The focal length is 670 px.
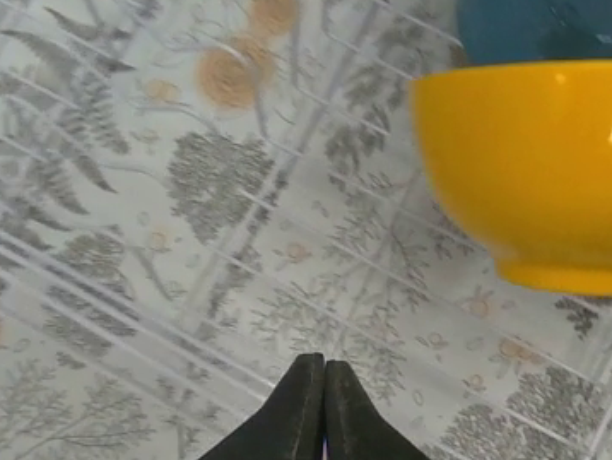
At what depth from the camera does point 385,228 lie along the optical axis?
0.341 meters

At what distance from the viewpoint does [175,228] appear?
1.151 feet

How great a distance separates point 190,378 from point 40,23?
210mm

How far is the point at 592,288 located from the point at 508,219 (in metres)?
0.031

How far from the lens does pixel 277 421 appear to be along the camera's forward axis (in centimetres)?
10.2

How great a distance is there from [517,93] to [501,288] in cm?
18.6

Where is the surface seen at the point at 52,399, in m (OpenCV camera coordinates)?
(-0.130, 0.087, 0.340)

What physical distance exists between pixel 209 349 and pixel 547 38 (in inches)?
8.47

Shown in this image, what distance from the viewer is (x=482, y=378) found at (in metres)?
0.323

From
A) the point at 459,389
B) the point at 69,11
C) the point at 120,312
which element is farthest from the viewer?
the point at 69,11

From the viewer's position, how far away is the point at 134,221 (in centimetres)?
35.3

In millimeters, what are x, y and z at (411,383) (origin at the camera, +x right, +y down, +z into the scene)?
(52, 76, 326)

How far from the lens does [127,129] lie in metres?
0.363

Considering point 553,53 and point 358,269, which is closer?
point 553,53

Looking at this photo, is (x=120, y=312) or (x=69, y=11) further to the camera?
(x=69, y=11)

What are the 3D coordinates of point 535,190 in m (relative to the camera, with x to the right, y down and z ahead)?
(0.057, -0.010, 0.166)

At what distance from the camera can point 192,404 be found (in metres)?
0.333

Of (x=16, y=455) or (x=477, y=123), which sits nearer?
(x=477, y=123)

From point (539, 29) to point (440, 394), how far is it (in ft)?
0.571

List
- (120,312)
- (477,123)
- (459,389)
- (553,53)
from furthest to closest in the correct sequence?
1. (120,312)
2. (459,389)
3. (553,53)
4. (477,123)

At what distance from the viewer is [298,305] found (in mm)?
338

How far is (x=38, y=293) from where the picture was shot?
0.351 meters

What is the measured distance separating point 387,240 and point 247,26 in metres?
0.137
